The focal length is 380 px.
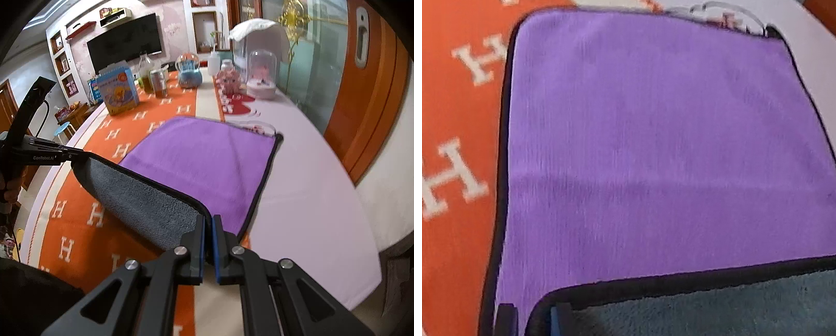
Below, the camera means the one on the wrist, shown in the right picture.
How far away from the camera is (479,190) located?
0.713 ft

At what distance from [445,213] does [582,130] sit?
105 mm

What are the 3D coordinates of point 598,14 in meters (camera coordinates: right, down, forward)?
(-0.021, -0.140, 0.322)

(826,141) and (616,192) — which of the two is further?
(826,141)

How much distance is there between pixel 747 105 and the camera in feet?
1.005

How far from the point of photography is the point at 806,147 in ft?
0.998

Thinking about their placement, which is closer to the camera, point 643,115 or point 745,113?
point 643,115

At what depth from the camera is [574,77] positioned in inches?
10.78

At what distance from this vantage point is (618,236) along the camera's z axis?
0.218m

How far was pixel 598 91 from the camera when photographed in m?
0.271

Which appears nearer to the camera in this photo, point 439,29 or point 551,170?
point 551,170

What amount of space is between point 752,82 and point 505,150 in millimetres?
226

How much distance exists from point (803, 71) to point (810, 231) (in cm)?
19.5

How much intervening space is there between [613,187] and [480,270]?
0.095 meters

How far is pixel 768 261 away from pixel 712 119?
112 mm

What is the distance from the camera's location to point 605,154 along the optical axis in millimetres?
245

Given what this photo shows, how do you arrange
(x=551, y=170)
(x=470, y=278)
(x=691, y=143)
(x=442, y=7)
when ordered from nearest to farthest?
(x=470, y=278) → (x=551, y=170) → (x=691, y=143) → (x=442, y=7)

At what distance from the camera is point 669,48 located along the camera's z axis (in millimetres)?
318

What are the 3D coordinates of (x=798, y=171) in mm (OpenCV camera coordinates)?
(140, -2, 286)

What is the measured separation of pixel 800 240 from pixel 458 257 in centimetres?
23.4

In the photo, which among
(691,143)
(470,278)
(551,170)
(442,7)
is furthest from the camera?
(442,7)

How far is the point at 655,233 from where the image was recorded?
0.739 ft

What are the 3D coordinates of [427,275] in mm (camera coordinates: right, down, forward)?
(-112, 61, 183)
